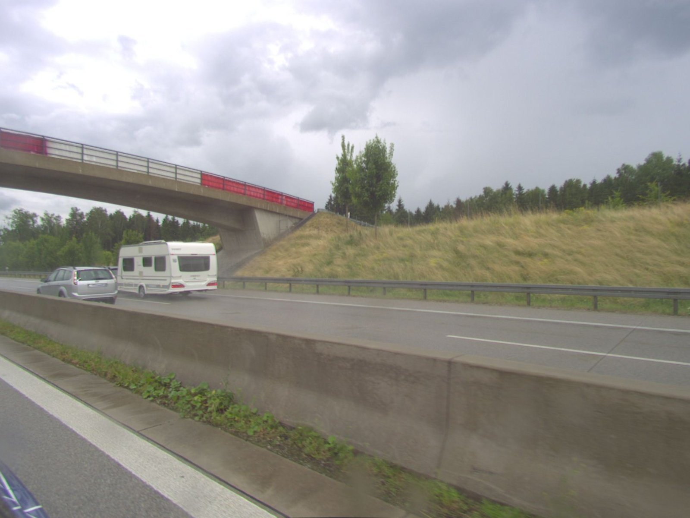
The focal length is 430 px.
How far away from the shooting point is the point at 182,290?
16945 mm

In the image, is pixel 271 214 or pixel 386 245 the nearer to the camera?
pixel 386 245

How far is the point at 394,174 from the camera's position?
29081 millimetres

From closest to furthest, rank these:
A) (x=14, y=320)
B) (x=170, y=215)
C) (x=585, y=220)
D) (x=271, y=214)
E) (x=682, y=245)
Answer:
(x=14, y=320), (x=682, y=245), (x=585, y=220), (x=170, y=215), (x=271, y=214)

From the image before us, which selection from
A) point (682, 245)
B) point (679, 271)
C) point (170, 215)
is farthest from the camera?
point (170, 215)

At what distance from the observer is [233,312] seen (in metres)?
14.0

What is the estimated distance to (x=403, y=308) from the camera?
572 inches

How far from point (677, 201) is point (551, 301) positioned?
8279 millimetres

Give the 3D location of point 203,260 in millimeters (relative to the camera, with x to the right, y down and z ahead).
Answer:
(-5383, 52, 16301)

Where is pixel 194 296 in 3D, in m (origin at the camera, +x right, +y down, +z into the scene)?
(-5.77, 1.40, 16.43)

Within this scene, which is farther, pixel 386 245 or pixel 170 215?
pixel 170 215

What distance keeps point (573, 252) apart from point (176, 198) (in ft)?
85.2

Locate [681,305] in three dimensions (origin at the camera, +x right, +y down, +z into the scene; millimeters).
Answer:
(11007, 1493, 14263)

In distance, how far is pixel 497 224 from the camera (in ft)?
78.9

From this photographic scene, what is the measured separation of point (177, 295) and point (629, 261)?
18.4 m

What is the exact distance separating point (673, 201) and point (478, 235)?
860 centimetres

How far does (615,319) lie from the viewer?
37.7ft

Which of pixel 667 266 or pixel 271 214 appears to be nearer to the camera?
pixel 667 266

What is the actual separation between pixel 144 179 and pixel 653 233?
28360 millimetres

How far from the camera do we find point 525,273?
19.0 m

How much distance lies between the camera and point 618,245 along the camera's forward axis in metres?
18.6

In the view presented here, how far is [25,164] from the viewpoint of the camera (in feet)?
76.0

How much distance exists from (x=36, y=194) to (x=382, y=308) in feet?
81.8
